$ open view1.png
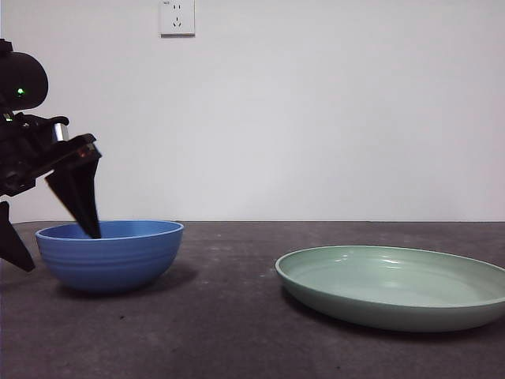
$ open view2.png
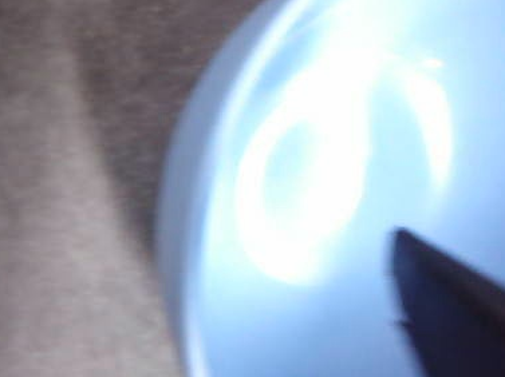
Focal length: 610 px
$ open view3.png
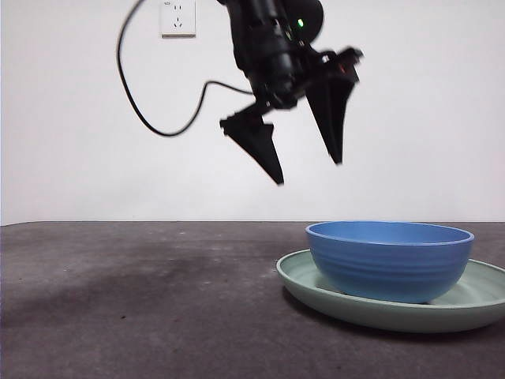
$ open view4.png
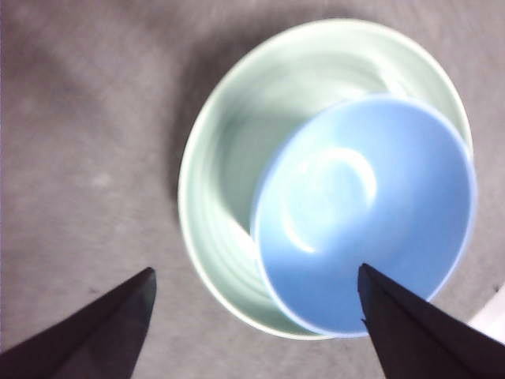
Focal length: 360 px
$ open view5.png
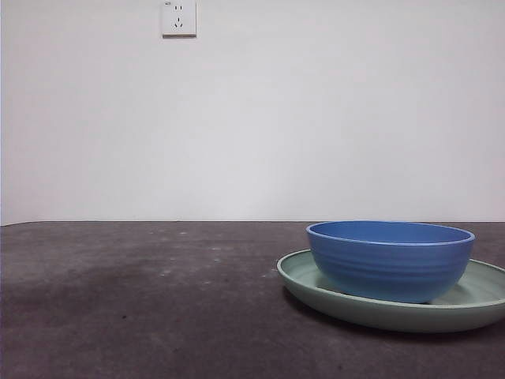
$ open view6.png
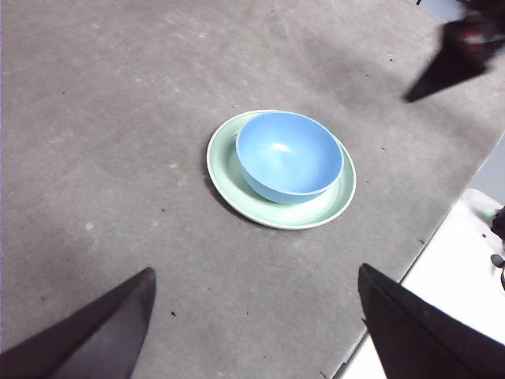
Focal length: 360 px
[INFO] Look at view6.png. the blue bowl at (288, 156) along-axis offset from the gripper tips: 38.5 cm.
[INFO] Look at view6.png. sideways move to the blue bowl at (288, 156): Right: 4.1 cm.
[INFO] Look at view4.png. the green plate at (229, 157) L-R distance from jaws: Left: 1.9 cm.
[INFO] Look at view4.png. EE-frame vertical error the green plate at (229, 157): Up: 1.2 cm.
